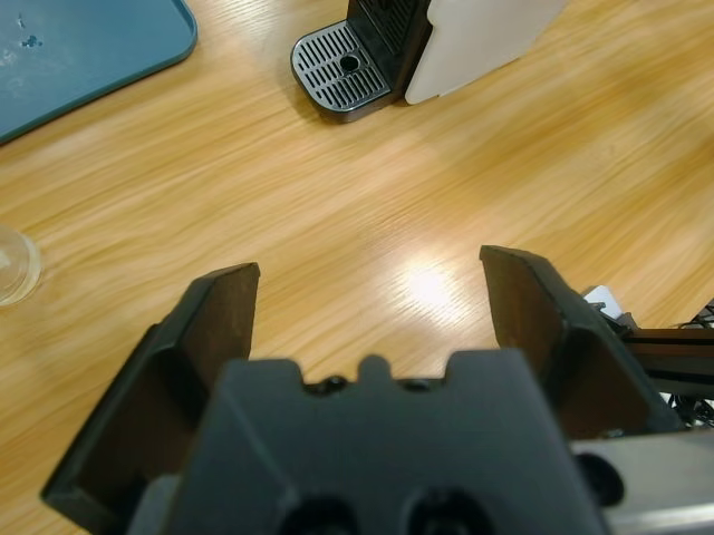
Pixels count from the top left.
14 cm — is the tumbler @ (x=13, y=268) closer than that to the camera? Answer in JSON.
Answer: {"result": false}
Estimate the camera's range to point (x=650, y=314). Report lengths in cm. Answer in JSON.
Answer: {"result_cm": 38.6}
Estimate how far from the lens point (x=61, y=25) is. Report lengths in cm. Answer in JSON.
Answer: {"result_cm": 29.0}
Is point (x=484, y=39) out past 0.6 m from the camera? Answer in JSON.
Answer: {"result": false}
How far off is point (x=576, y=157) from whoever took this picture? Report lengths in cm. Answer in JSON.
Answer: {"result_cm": 39.0}
